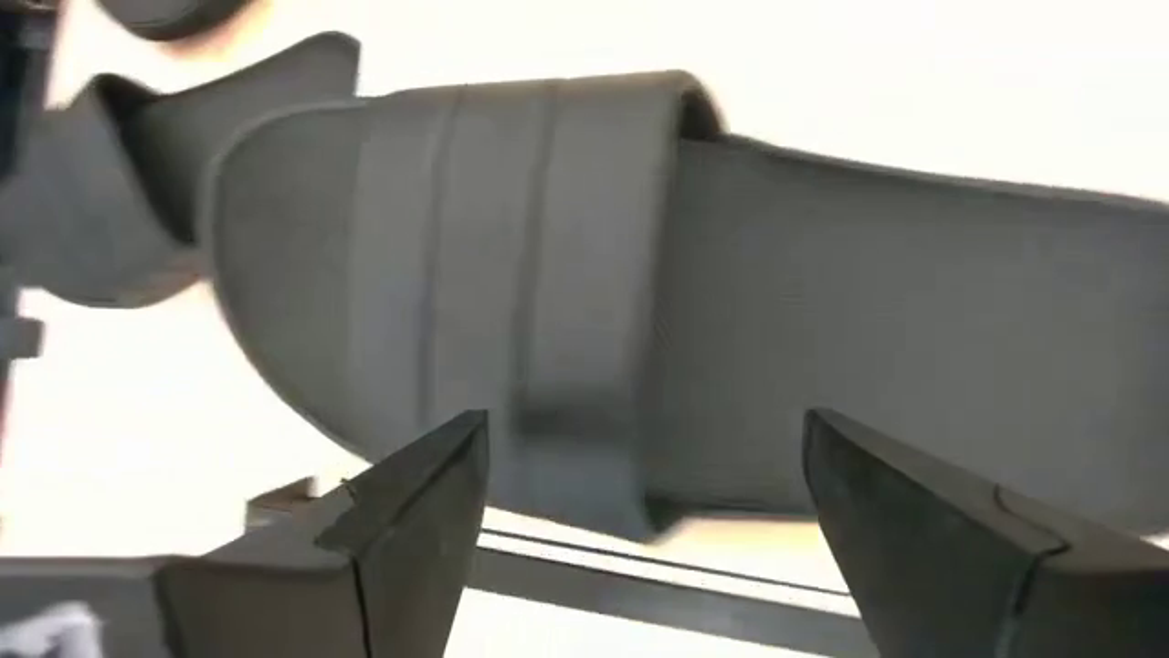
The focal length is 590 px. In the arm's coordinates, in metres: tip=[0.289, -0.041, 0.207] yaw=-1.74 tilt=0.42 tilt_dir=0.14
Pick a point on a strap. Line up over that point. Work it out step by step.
Strap: at (86, 244)
Going straight down, the gripper lands at: (650, 406)
Error right in the picture ~ -0.300 m
Error up in the picture ~ 0.073 m
Picture right, in the arm's axes = (cos(yaw), sin(yaw)) = (cos(-1.74), sin(-1.74)) = (-0.168, -0.986)
Picture up, in the arm's axes = (-sin(yaw), cos(yaw)) = (0.986, -0.168)
Move = error right * picture right + error up * picture up = -0.300 * (-0.168, -0.986) + 0.073 * (0.986, -0.168) = (0.122, 0.284) m
Target = tip + move = (0.289, -0.041) + (0.122, 0.284) = (0.411, 0.243) m
Distance to move = sqrt(0.122**2 + 0.284**2) = 0.309 m
Lined up before moving (within 0.02 m)? 0.309 >= 0.02, so no
